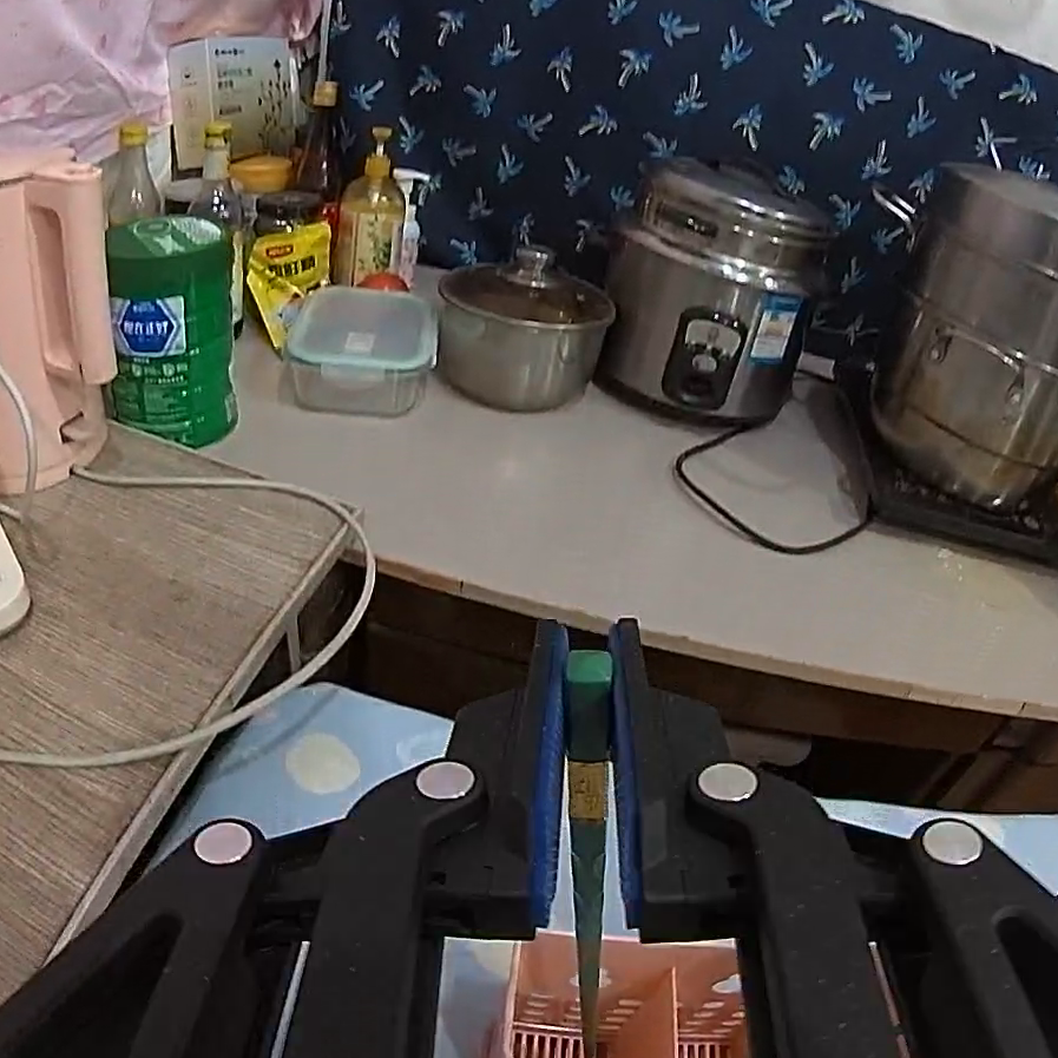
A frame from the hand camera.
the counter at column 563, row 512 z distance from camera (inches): 24.4
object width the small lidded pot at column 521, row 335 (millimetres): 170
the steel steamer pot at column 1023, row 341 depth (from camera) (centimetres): 58.9
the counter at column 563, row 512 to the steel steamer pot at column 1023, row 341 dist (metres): 0.458
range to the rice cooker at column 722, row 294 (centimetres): 71.2
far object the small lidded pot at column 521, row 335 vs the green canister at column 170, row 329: small lidded pot
